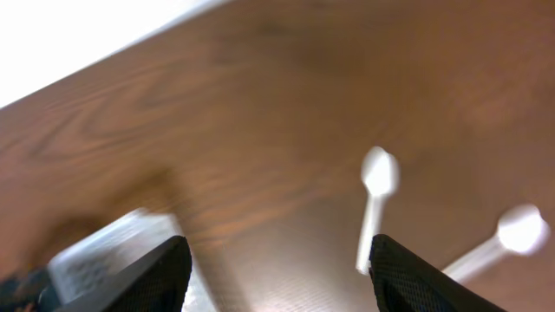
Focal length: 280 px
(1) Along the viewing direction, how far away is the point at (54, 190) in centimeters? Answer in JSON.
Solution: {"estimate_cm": 43.9}
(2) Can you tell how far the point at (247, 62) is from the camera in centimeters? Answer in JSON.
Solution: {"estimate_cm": 42.9}
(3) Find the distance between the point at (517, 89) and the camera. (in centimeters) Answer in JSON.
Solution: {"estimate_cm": 38.2}
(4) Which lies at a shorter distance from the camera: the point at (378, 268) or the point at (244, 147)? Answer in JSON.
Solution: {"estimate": "point at (378, 268)"}
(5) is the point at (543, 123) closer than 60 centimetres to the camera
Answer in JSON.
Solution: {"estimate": true}
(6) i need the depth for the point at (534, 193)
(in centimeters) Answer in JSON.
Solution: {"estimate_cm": 36.4}
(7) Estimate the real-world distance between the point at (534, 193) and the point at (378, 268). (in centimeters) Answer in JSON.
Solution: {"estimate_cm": 41.2}
